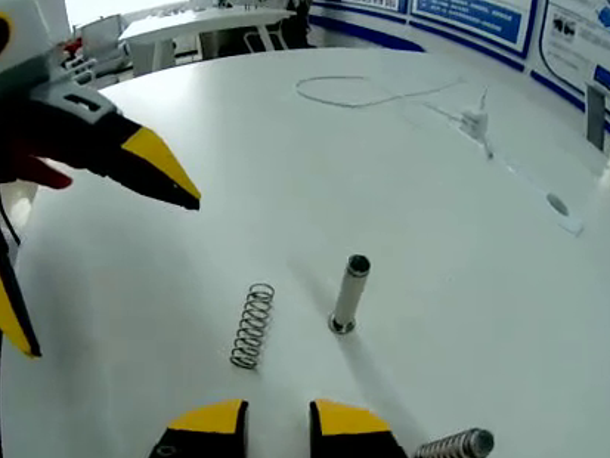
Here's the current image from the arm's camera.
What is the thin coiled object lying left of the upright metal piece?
A metal spring
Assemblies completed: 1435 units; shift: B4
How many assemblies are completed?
1435 units
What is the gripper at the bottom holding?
The gripper at the bottom isn't holding anything.
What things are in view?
Springs, metal pins, white cable, table, gripper fingers, wall posters
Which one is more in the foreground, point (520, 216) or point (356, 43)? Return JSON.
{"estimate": "point (520, 216)"}
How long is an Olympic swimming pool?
50 metres
